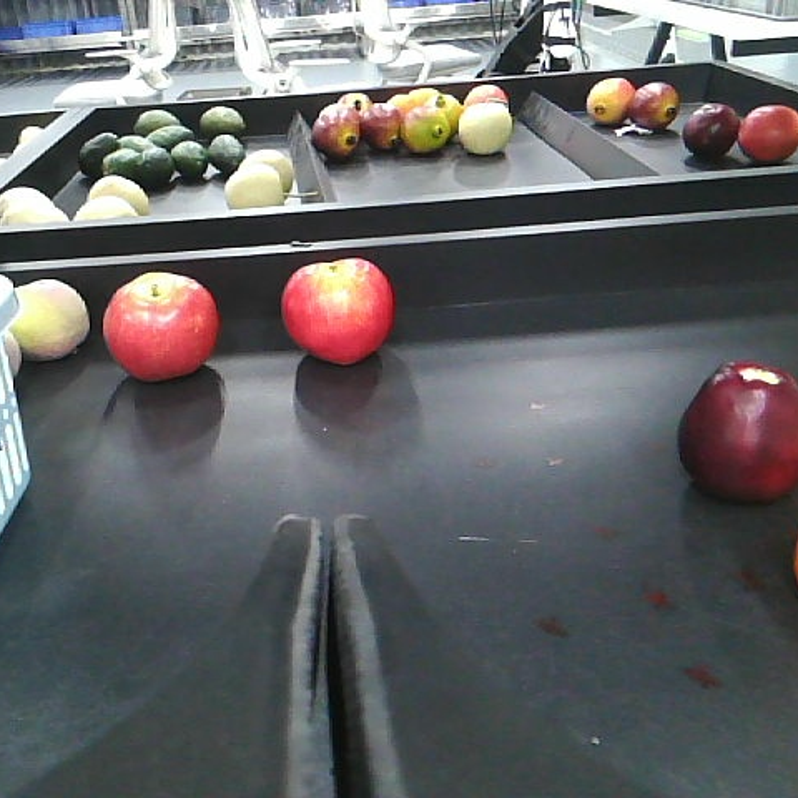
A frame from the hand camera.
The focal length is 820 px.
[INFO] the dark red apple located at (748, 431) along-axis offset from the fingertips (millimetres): 342
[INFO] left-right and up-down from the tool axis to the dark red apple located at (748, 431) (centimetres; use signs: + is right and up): (25.6, -13.8)
